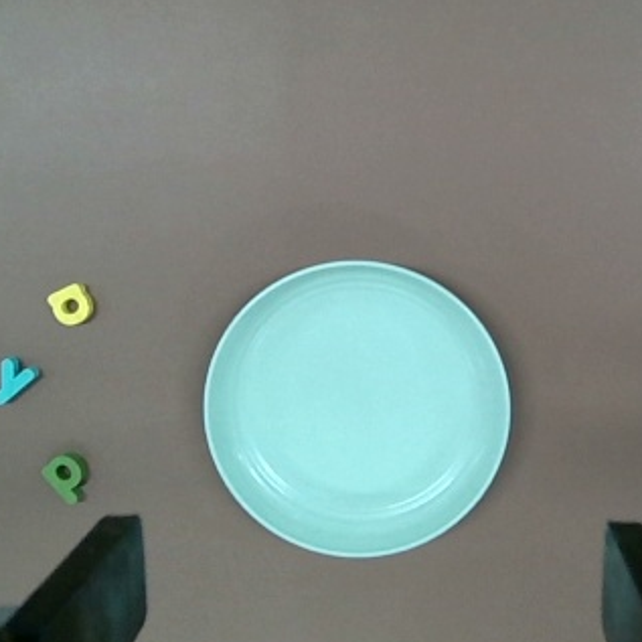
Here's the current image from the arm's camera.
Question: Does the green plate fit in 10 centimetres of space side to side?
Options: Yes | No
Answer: No

